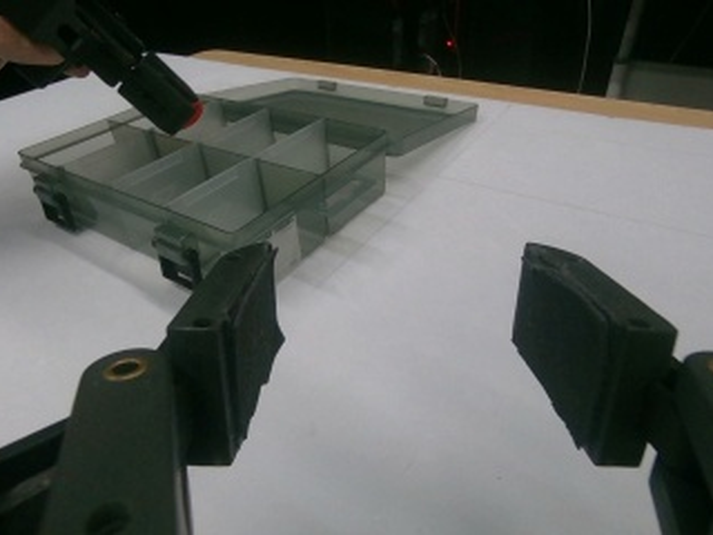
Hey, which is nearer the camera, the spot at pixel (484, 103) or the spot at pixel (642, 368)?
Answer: spot at pixel (642, 368)
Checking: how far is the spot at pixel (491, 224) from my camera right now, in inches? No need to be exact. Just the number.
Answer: 11
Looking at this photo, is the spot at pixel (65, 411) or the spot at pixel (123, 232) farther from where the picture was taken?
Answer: spot at pixel (123, 232)
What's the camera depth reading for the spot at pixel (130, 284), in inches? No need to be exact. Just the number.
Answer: 10
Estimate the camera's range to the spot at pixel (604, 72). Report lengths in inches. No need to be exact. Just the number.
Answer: 59
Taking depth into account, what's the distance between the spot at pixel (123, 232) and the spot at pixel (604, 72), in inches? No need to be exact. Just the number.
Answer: 65
